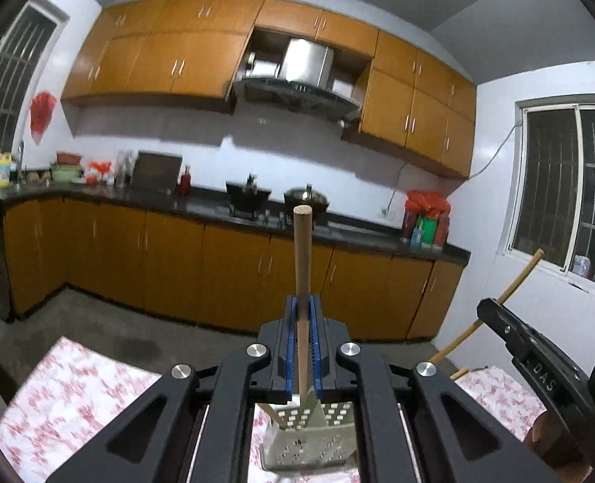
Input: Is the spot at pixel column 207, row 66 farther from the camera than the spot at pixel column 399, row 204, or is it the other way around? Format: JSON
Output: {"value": "spot at pixel column 399, row 204"}
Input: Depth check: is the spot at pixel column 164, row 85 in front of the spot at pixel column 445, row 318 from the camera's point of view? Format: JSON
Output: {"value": true}
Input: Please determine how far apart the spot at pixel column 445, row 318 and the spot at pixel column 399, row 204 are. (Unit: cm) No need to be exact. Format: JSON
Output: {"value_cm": 110}
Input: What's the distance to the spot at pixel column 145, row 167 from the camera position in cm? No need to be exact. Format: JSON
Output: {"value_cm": 160}
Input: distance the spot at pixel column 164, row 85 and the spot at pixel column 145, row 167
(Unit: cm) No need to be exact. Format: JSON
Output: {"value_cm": 67}
